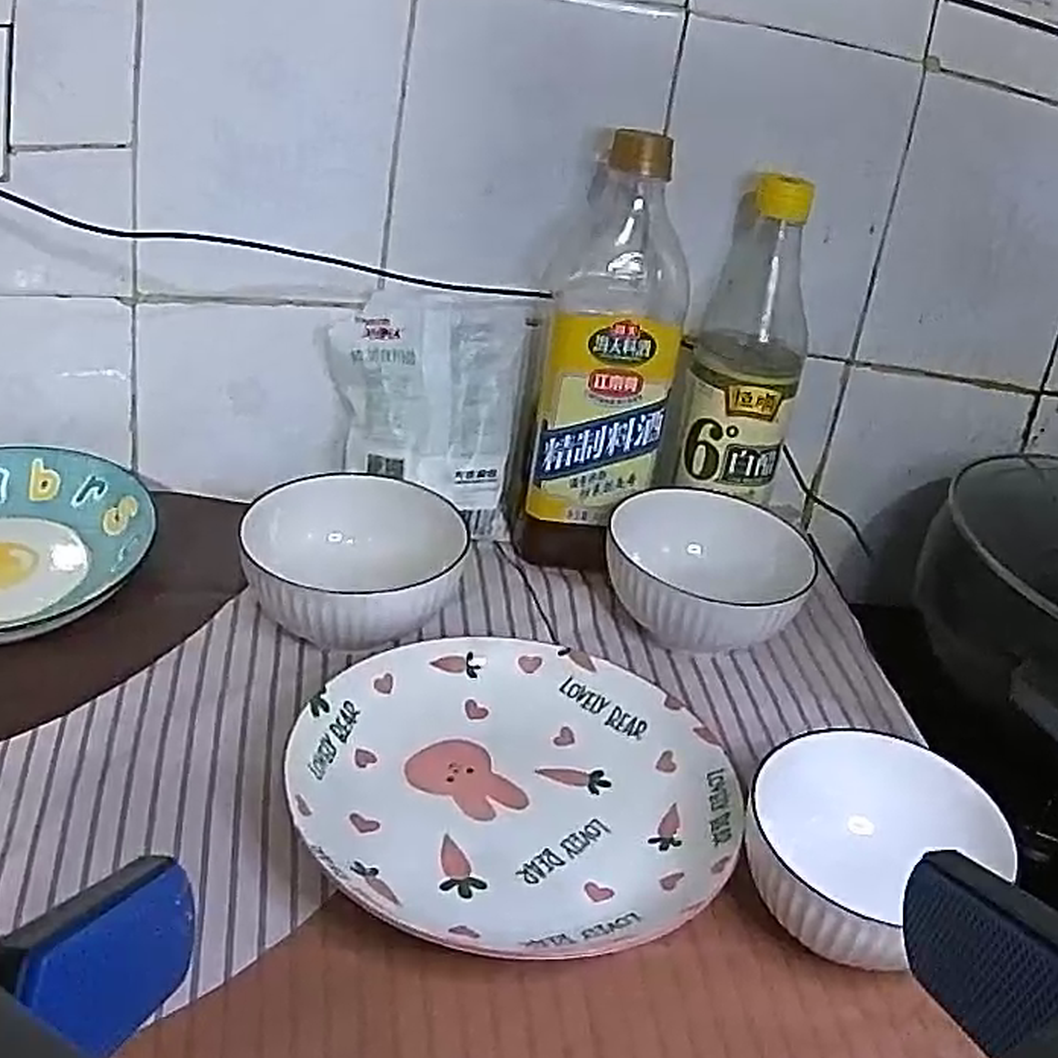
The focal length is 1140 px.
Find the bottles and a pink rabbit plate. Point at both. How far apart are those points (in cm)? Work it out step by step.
Bottles: at (611, 365), depth ≈ 59.2 cm
Pink rabbit plate: at (516, 798), depth ≈ 48.3 cm
Gap across the image ≈ 21.4 cm
Depth gap = 59.2 - 48.3 = 10.9 cm
Straight-line distance = sqrt(gap across the image^2 + depth gap^2) = sqrt(21.4^2 + 10.9^2) = 24.0 cm
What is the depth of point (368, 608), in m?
0.516
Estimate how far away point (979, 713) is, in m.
0.582
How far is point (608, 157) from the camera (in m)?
0.558
